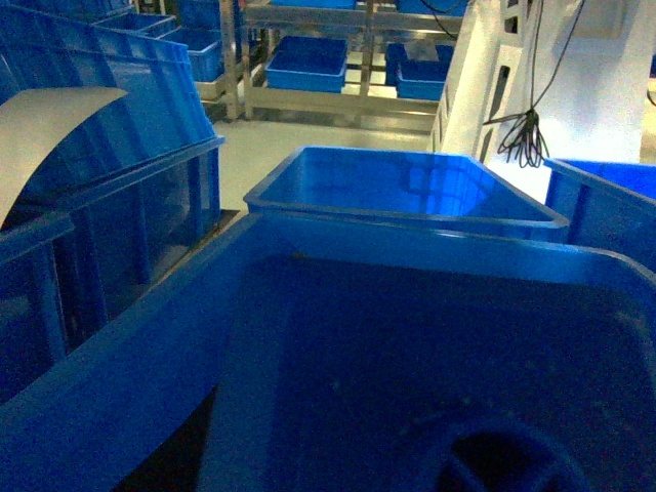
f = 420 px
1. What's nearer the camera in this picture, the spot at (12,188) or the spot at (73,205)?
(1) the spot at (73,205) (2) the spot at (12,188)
(2)
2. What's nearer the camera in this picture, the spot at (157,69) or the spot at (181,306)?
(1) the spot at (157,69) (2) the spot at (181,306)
(2)
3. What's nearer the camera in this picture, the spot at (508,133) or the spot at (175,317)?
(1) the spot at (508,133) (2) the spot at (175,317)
(2)
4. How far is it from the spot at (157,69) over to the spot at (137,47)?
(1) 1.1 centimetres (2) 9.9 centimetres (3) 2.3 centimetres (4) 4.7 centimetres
(4)
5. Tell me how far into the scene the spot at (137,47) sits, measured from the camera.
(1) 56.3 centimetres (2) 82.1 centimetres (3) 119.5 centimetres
(1)
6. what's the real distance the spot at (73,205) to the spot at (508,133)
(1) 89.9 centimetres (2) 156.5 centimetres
(1)
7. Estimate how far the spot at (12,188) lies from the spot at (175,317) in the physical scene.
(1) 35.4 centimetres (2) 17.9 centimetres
(2)
